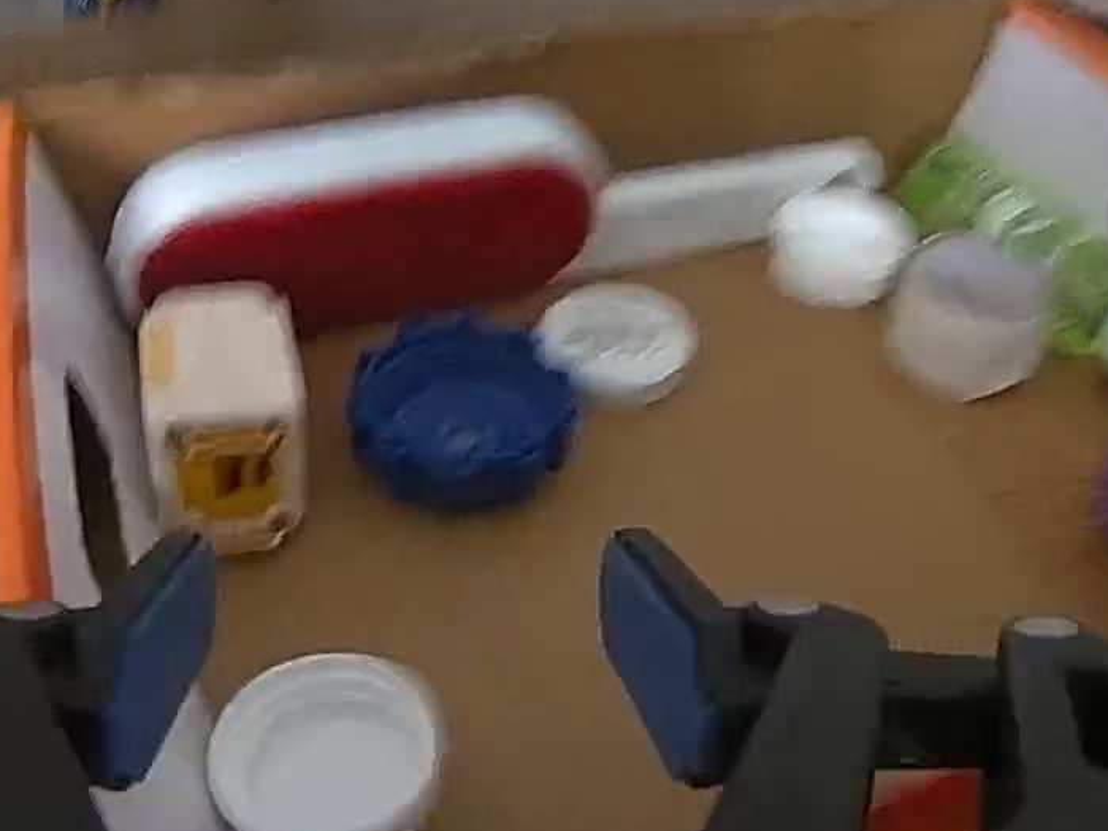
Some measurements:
With x increasing rightward, is the step dx from the image centre to the white lid positive?
=> No
Which side of the beige block located at (x=225, y=409) is the inner side, facing the blue ridged cap located at (x=462, y=409), in the image, right or left?
=> Right
In an unmirrored copy of the camera image, which side of the blue ridged cap located at (x=462, y=409) would the beige block located at (x=225, y=409) appear on: right or left?
=> Left
